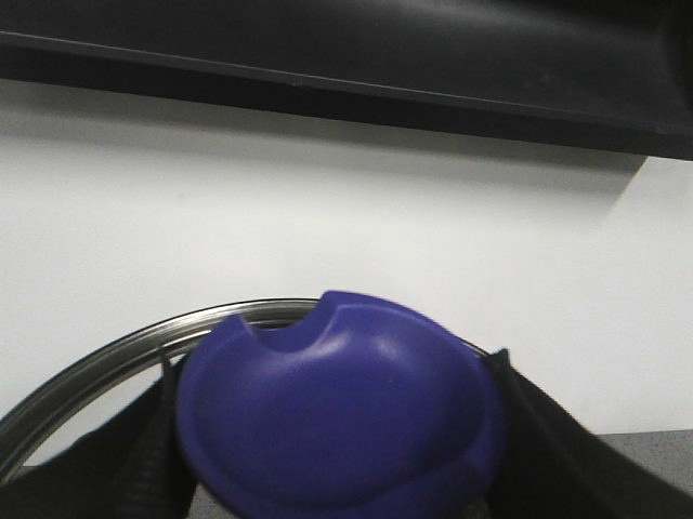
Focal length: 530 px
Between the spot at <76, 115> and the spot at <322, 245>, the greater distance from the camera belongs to the spot at <322, 245>.
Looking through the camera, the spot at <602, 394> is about 0.522 meters away.
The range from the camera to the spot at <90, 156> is 0.343 meters.
